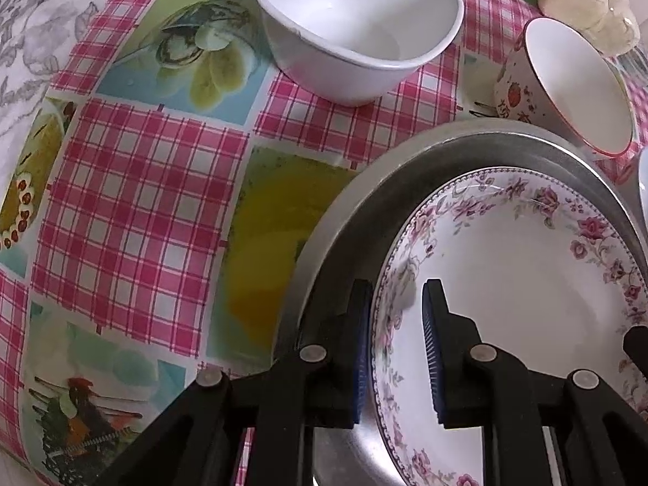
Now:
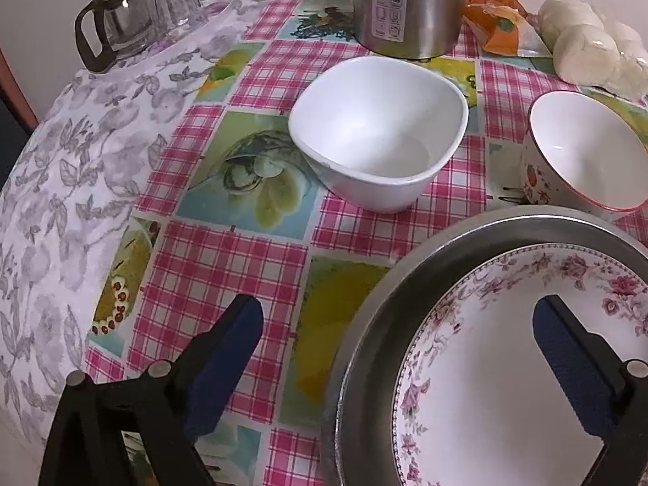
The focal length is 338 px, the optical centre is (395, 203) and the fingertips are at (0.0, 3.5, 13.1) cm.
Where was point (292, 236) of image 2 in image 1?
[232, 120]
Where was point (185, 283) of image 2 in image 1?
[98, 176]
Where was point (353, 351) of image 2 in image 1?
[316, 269]
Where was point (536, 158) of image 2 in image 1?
[526, 77]
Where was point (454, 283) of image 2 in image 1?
[435, 189]
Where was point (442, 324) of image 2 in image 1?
[417, 240]
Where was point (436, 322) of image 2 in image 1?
[413, 235]
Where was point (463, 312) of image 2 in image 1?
[437, 232]
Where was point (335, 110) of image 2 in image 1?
out of view
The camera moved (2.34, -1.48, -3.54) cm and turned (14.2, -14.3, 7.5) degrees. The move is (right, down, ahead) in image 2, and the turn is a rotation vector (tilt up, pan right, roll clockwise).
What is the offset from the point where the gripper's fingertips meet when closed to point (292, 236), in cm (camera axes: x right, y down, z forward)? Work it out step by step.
Match in image 1: (232, 120)
Lens distortion: too large to triangulate
Depth: about 23.1 cm
Right of the camera: about -7.3 cm
Down from the camera: about 2.3 cm
From the fingertips = (right, down, depth) - fingertips = (-7.3, 2.3, 23.1) - (0.0, 3.5, 13.1) = (-7.3, -1.2, 10.0) cm
Between the fingers? no
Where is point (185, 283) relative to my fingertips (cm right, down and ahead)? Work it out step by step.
Match in image 1: (98, 176)
Lens distortion: too large to triangulate
Depth: about 20.5 cm
Right of the camera: about -15.1 cm
Down from the camera: about 5.7 cm
From the fingertips = (right, down, depth) - fingertips = (-15.1, 5.7, 20.5) - (0.0, 3.5, 13.1) = (-15.1, 2.2, 7.4) cm
Between the fingers? no
